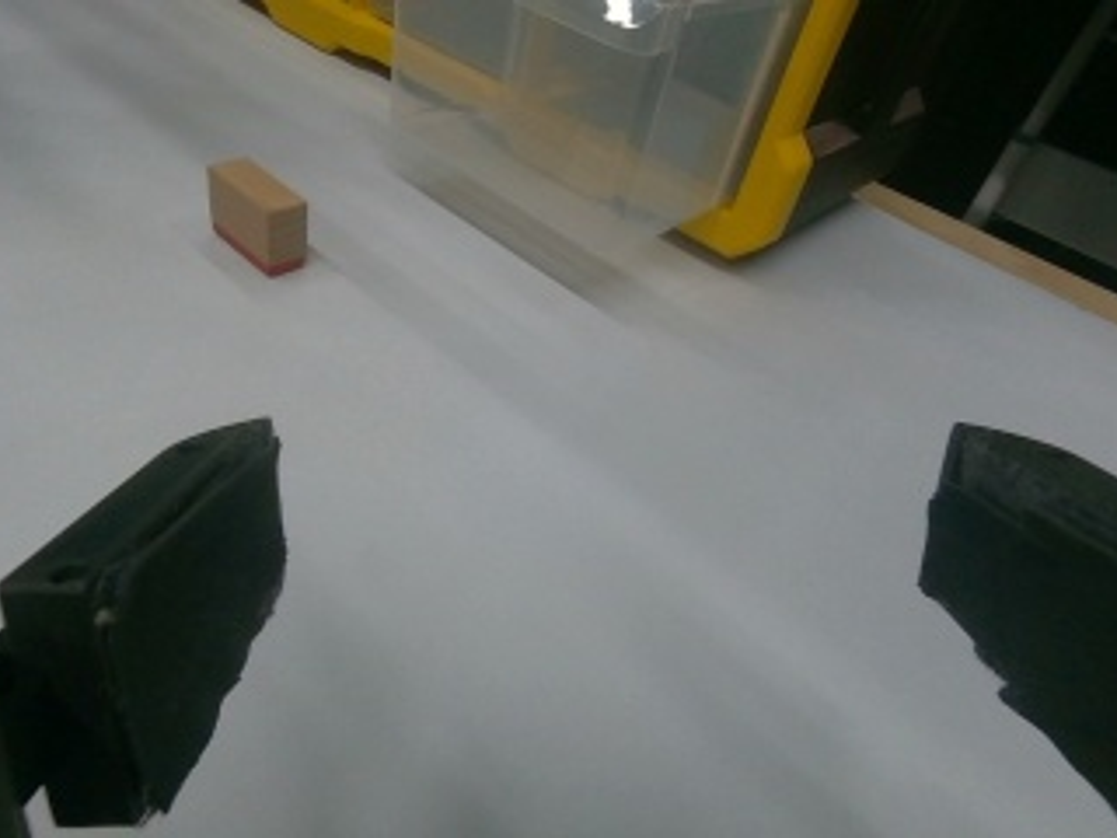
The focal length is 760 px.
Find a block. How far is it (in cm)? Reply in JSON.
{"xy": [256, 211], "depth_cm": 23.6}
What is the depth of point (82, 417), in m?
0.190
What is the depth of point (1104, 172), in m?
1.356
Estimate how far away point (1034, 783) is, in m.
0.161
